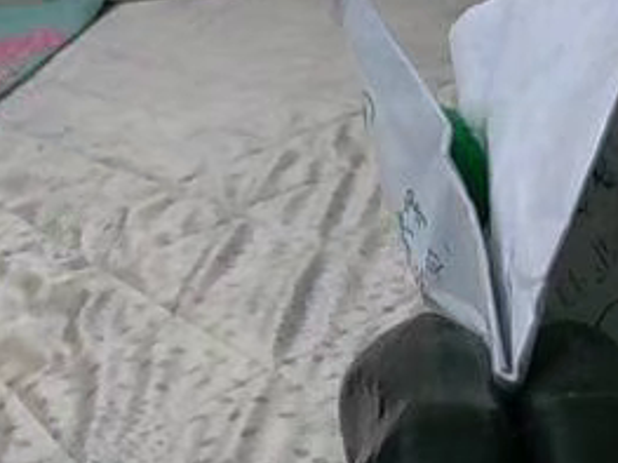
[INFO] pixel (367, 238) depth: 56.8 cm.
[INFO] camera depth of pixel (395, 184): 10.5 cm.
[INFO] pixel (548, 179) depth: 8.4 cm.
